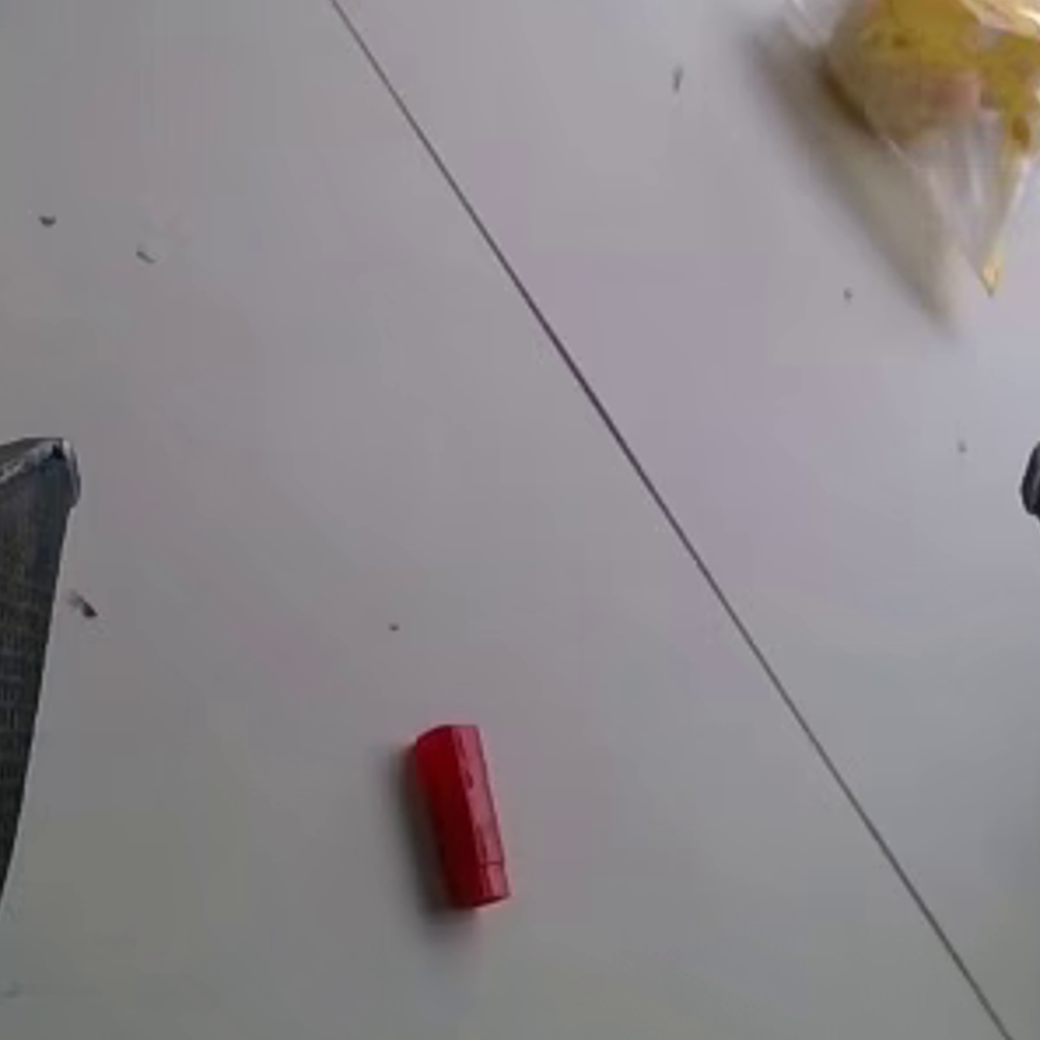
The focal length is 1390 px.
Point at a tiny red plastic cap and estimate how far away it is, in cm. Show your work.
Location: (453, 814)
Endpoints: (439, 726), (475, 908)
Size in the image = √((475 - 439)² + (908 - 726)²) = 186 px
Real size ≈ 2.8 cm
Depth = focal length · real size / size in the image = 1390 · 2.8 / 186 = 20.9 cm
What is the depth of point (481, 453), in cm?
27.5
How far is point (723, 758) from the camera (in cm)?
26.5
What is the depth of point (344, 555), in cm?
23.8
